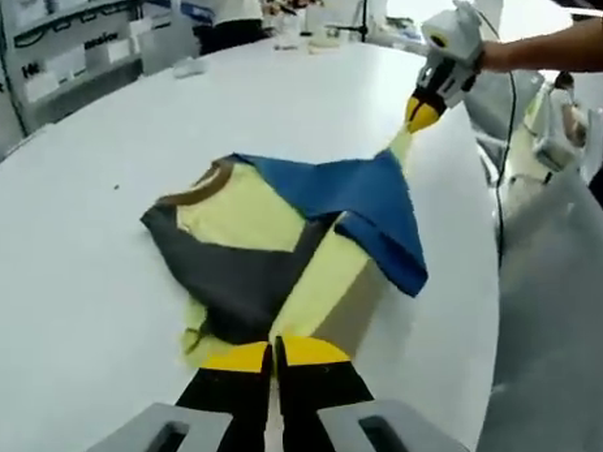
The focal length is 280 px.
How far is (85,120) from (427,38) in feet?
2.88

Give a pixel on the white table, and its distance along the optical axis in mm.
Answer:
(51, 263), 265 mm

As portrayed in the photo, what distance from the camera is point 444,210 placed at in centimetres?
39.2

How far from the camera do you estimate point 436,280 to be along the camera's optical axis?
0.30m

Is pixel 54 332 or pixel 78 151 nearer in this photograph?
pixel 54 332

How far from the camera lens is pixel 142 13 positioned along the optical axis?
1.84 metres

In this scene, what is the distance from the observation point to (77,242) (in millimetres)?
297

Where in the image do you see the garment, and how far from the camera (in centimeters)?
(285, 244), 32.6 centimeters

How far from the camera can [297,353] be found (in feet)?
0.31

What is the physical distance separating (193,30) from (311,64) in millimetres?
1548

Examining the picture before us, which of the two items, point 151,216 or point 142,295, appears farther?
point 151,216

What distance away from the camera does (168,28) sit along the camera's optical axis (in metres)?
1.55

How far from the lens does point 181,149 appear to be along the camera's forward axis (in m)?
0.47

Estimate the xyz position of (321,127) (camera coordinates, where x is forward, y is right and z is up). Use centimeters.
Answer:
(55.6, 4.3, 20.7)

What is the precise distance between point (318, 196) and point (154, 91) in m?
0.72

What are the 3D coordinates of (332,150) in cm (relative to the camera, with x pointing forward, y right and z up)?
(49.1, 5.8, 13.7)

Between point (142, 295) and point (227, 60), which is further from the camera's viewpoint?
point (227, 60)

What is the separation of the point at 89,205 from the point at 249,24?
147.4 centimetres

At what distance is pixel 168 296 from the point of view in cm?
26.6
